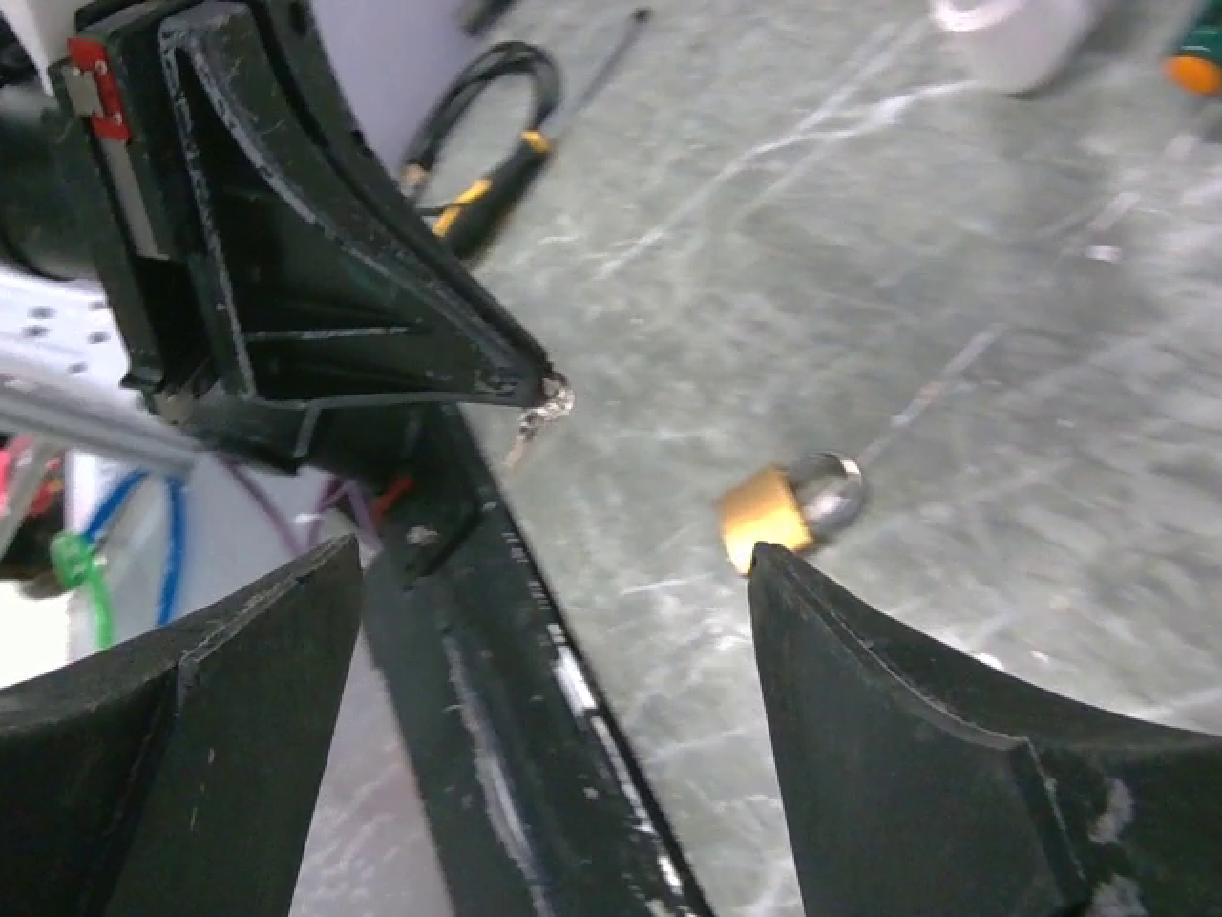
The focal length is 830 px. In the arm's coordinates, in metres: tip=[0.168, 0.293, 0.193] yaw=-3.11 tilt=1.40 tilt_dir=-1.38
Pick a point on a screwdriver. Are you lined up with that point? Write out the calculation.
Screwdriver: at (470, 218)
Spot straight below the gripper: (948, 698)
Gap right in the picture ≈ -0.228 m
Gap up in the picture ≈ 0.325 m
Picture right, in the arm's axes = (cos(yaw), sin(yaw)) = (cos(-3.11), sin(-3.11)) = (-1.000, -0.032)
Picture up, in the arm's axes = (-sin(yaw), cos(yaw)) = (0.032, -1.000)
Move = gap right * picture right + gap up * picture up = -0.228 * (-1.000, -0.032) + 0.325 * (0.032, -1.000) = (0.238, -0.318) m
Target = tip + move = (0.168, 0.293) + (0.238, -0.318) = (0.406, -0.025) m
Distance to move = sqrt(0.238^2 + (-0.318)^2) = 0.397 m
Lined up (within 0.02 m)? 0.397 >= 0.02, so no
